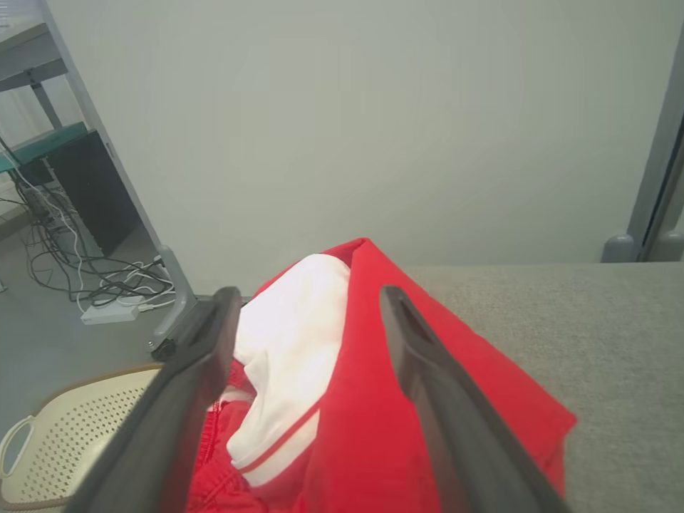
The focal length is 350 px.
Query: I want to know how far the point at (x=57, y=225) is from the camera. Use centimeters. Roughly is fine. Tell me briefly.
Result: In camera coordinates, the point at (x=57, y=225) has a depth of 124 cm.
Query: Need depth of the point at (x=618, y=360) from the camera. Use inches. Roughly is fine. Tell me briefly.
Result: Measured from the camera, the point at (x=618, y=360) is 10 in away.
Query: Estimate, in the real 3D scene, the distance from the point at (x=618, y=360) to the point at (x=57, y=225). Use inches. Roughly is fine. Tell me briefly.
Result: The estimated distance from the point at (x=57, y=225) to the point at (x=618, y=360) is 64 in.
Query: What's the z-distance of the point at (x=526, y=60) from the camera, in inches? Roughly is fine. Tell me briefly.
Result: Looking through the camera, the point at (x=526, y=60) is about 19 in away.
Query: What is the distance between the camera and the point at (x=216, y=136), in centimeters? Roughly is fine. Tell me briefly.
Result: The point at (x=216, y=136) lies at roughly 63 cm from the camera.
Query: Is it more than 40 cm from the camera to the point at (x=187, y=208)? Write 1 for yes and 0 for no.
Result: 1
